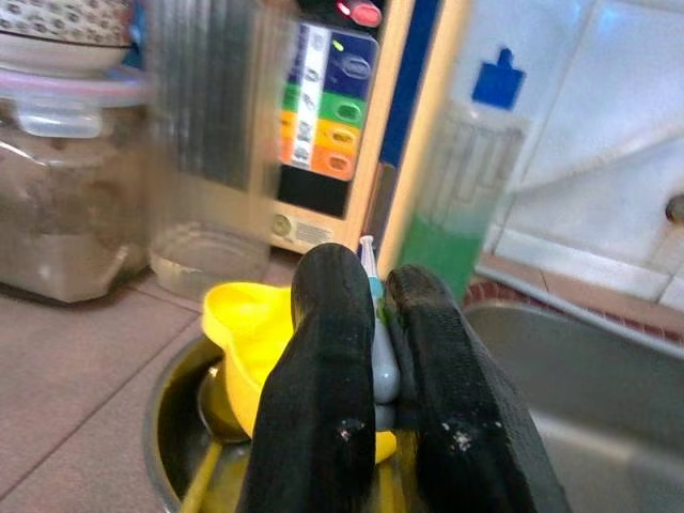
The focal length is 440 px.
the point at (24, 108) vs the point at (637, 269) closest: The point at (24, 108).
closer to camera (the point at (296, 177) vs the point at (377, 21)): The point at (377, 21).
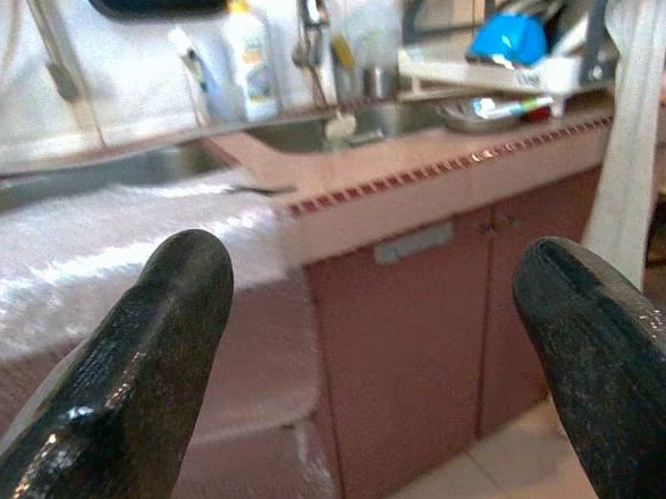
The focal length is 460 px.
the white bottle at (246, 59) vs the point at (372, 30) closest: The white bottle at (246, 59).
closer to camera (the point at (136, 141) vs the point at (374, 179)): The point at (374, 179).
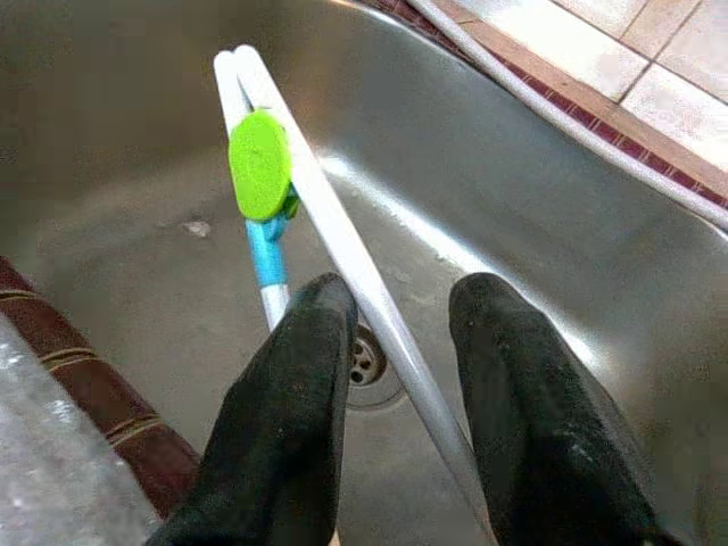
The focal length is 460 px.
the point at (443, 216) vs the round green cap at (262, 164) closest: The round green cap at (262, 164).
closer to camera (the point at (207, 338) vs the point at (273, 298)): The point at (273, 298).
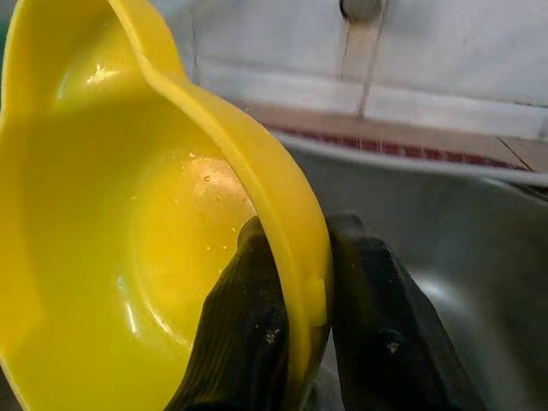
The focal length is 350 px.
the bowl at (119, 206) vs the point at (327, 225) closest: The point at (327, 225).
